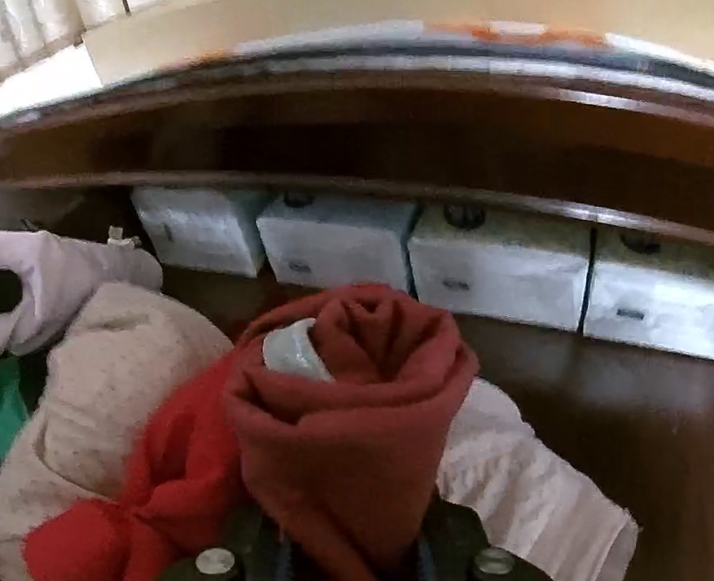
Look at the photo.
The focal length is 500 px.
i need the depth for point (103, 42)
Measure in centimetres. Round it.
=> 22
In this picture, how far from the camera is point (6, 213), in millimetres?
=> 434
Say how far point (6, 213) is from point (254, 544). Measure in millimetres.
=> 519
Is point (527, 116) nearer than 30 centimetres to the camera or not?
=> Yes.
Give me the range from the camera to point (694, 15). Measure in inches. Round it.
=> 5
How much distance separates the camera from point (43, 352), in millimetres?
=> 227
